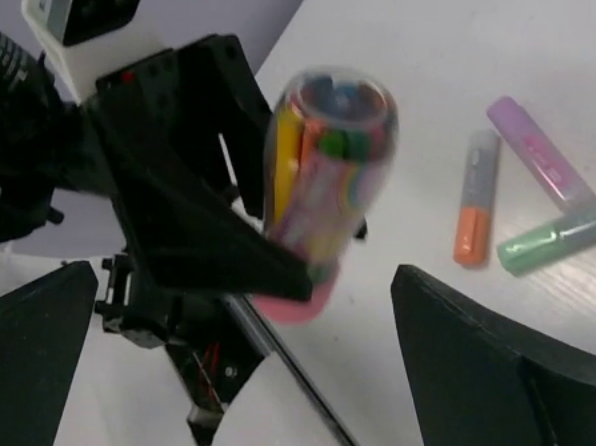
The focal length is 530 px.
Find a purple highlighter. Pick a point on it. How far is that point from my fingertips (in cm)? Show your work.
Where the fingertips would meet: at (240, 276), depth ≈ 14.9 cm
Purple highlighter: at (567, 189), depth ≈ 37.4 cm
Ahead = object depth − fingertip depth = 37.4 − 14.9 = 22.5 cm
Right of the fingertips ≈ 22.7 cm
Down from the fingertips ≈ -3.3 cm
Total distance = √(ahead² + right² + down²) = √(22.5² + 22.7² + (-3.3)²) = 32.1 cm
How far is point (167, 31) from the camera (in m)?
0.745
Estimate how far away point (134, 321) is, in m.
0.518
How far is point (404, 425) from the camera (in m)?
0.407
